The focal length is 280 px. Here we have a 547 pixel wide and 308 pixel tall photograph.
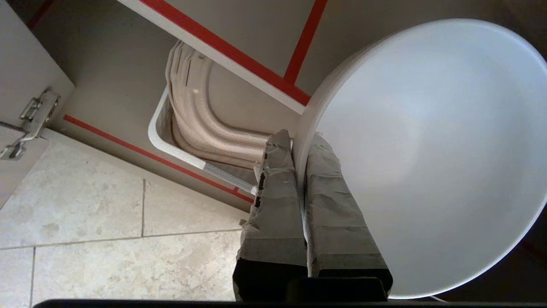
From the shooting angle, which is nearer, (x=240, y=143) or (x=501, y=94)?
(x=501, y=94)

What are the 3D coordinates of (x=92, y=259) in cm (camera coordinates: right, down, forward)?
(-36.6, 20.4, 55.1)

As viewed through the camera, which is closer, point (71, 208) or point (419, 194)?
point (419, 194)

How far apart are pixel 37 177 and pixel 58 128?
0.118 meters

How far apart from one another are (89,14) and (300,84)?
1.640ft

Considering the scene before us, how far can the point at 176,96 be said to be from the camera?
11.00 inches

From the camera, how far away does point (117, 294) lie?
1.861 feet

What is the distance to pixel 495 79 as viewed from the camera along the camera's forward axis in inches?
4.48

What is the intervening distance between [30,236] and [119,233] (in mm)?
146

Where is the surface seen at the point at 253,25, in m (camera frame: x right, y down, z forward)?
(-0.014, -0.091, 0.188)

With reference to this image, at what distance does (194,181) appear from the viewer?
56.2 cm

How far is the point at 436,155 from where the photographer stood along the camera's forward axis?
0.146 metres

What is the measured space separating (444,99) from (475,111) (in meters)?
0.015

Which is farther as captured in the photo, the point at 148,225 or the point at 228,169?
the point at 148,225

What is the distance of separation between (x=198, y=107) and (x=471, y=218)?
0.767 feet

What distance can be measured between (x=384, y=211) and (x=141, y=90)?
517mm

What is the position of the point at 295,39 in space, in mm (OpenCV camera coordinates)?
(15, -87, 202)

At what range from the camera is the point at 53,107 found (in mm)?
391

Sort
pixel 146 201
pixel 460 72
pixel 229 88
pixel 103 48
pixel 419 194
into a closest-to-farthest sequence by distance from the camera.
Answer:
pixel 460 72, pixel 419 194, pixel 229 88, pixel 103 48, pixel 146 201

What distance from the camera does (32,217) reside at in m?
0.511

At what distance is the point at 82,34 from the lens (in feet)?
1.594

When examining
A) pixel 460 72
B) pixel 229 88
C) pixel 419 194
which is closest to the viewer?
pixel 460 72

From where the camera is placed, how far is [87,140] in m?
0.495
